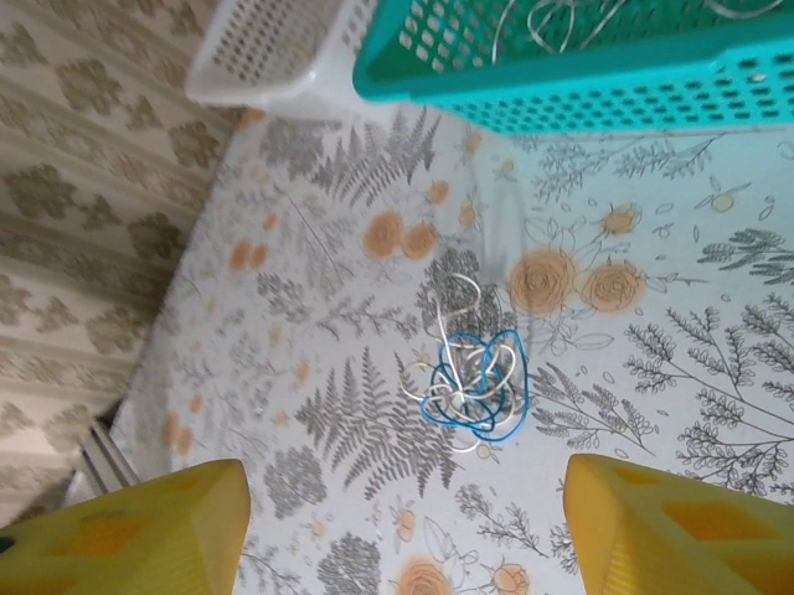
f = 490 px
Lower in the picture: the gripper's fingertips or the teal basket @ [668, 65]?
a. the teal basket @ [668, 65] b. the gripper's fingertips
b
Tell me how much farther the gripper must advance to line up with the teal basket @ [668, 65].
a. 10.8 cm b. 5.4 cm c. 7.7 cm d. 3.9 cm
a
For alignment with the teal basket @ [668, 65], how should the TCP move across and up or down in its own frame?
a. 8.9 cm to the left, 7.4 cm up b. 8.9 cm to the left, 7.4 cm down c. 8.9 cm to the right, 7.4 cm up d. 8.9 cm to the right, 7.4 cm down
c
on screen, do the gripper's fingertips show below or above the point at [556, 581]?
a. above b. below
a
